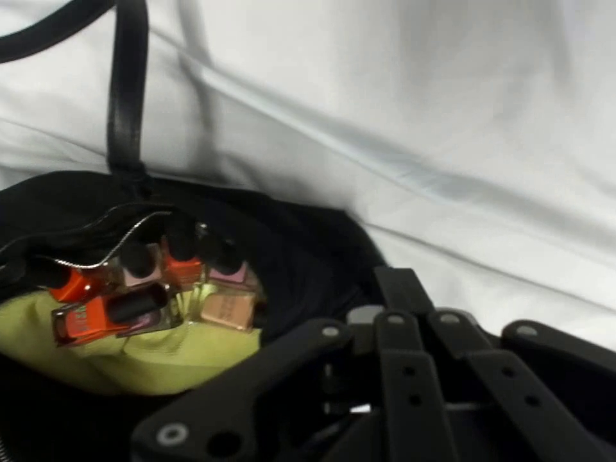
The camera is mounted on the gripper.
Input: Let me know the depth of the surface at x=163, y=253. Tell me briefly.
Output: The surface at x=163, y=253 sits about 29.9 cm away.
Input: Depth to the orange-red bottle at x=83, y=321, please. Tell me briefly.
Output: Maybe 30.4 cm.
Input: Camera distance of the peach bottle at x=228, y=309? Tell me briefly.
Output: It's roughly 32.1 cm from the lens.
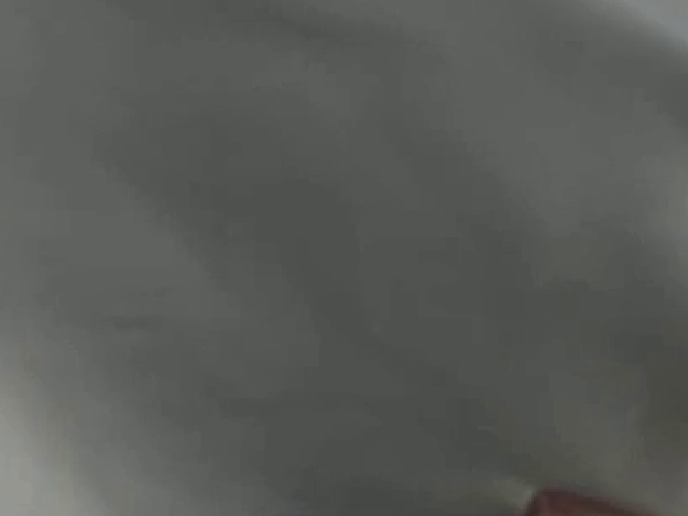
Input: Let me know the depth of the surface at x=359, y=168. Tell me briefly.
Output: The surface at x=359, y=168 sits about 18.2 cm away.
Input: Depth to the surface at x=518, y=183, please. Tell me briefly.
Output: Maybe 18.1 cm.
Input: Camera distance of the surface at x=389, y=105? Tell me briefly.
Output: It's roughly 18.1 cm from the lens.
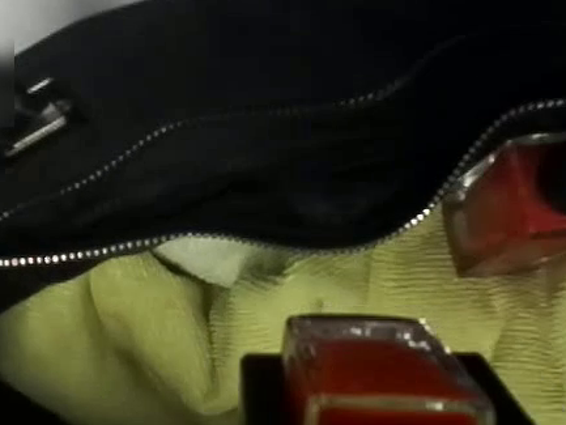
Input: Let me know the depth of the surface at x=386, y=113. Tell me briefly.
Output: The surface at x=386, y=113 sits about 22.1 cm away.
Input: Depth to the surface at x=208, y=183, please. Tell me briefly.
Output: Maybe 22.7 cm.
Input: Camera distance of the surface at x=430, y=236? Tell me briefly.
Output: It's roughly 27.5 cm from the lens.
